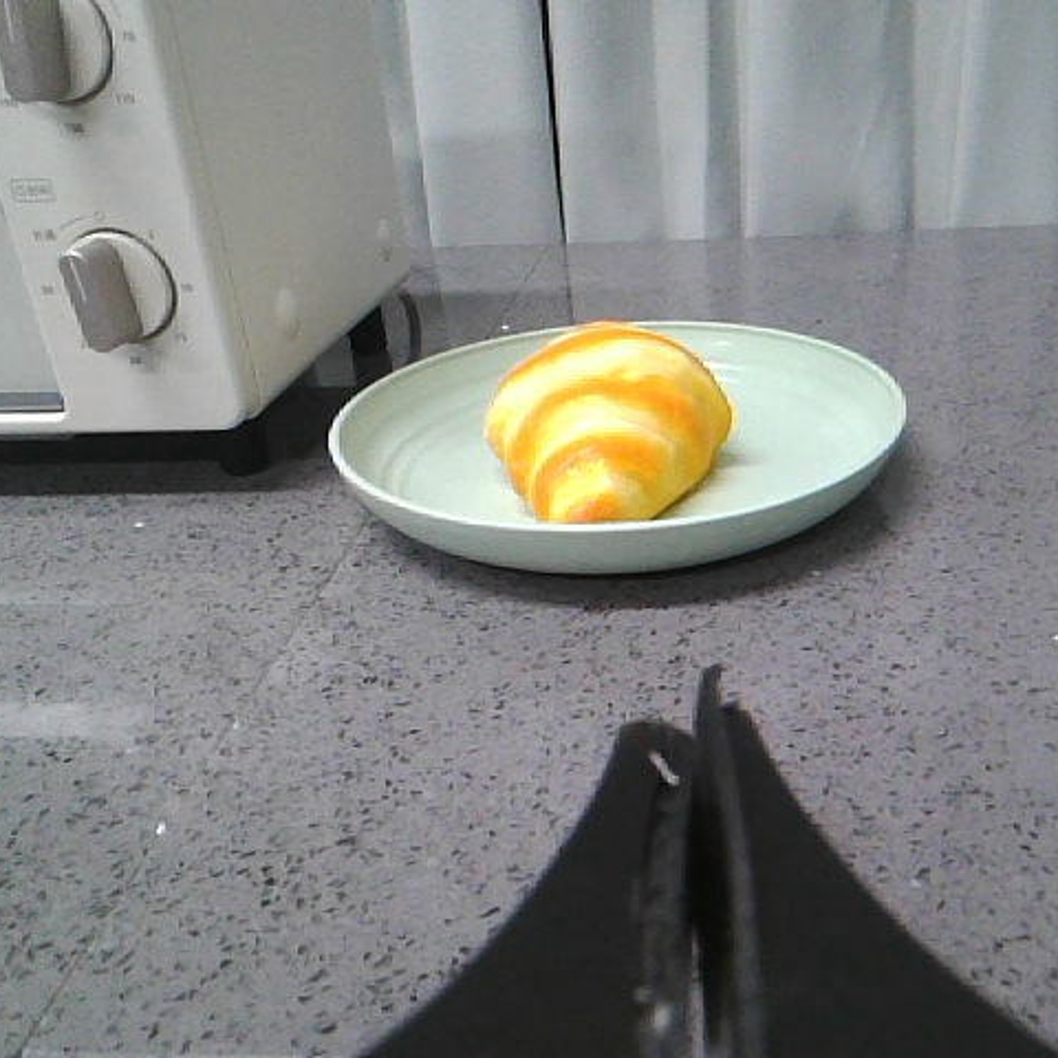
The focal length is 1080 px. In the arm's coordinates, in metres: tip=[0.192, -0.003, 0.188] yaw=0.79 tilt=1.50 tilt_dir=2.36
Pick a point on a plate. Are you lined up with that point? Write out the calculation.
Plate: at (821, 444)
Spot straight below the gripper: below the image
Offset right in the image ≈ 0.047 m
Offset up in the image ≈ 0.273 m
Image right, in the arm's axes = (cos(yaw), sin(yaw)) = (cos(0.79), sin(0.79)) = (0.704, 0.710)
Image up, in the arm's axes = (-sin(yaw), cos(yaw)) = (-0.710, 0.704)
Move = offset right × image right + offset up × image up = 0.047 × (0.704, 0.710) + 0.273 × (-0.710, 0.704) = (-0.161, 0.226) m
Goal = tip + move = (0.192, -0.003) + (-0.161, 0.226) = (0.031, 0.223) m
Length of the move = √((-0.161)² + 0.226²) = 0.277 m
Lined up (within 0.02 m)? 0.277 ≥ 0.02, so no
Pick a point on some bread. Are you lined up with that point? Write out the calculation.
Bread: at (607, 419)
Spot straight below the gripper: below the image
Offset right in the image ≈ -0.025 m
Offset up in the image ≈ 0.226 m
Image right, in the arm's axes = (cos(yaw), sin(yaw)) = (cos(0.79), sin(0.79)) = (0.704, 0.710)
Image up, in the arm's axes = (-sin(yaw), cos(yaw)) = (-0.710, 0.704)
Move = offset right × image right + offset up × image up = -0.025 × (0.704, 0.710) + 0.226 × (-0.710, 0.704) = (-0.178, 0.141) m
Goal = tip + move = (0.192, -0.003) + (-0.178, 0.141) = (0.014, 0.138) m
Length of the move = √((-0.178)² + 0.141²) = 0.227 m
Lined up (within 0.02 m)? 0.227 ≥ 0.02, so no
